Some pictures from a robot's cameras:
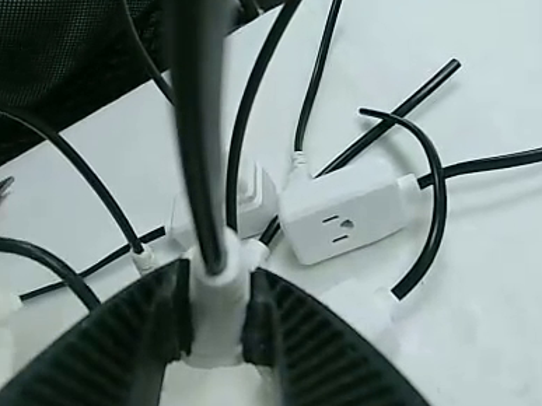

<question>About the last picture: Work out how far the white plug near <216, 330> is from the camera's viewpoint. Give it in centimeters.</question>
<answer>about 12.5 centimeters</answer>
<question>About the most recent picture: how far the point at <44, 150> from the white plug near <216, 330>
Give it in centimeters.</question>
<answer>about 34.6 centimeters</answer>
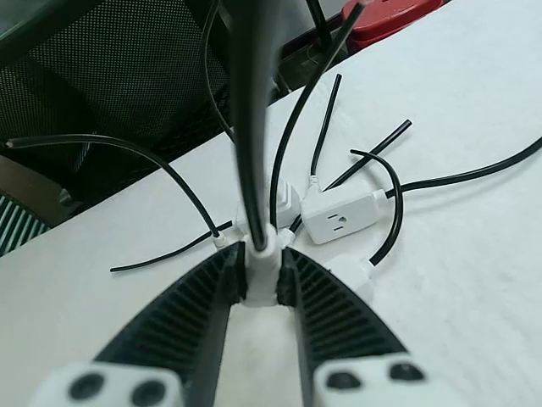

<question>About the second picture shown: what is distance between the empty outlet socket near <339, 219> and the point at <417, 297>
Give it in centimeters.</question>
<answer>about 7.0 centimeters</answer>
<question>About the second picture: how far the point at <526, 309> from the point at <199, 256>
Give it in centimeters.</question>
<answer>about 22.9 centimeters</answer>
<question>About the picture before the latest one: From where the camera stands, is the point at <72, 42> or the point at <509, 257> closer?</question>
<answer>the point at <509, 257></answer>
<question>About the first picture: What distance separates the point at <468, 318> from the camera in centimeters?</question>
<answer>about 23.3 centimeters</answer>
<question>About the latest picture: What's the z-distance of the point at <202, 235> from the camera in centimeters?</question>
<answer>about 33.1 centimeters</answer>
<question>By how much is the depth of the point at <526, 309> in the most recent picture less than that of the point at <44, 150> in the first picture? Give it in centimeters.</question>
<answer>24.3 centimeters</answer>
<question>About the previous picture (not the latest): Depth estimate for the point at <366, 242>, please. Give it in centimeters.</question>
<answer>about 26.9 centimeters</answer>
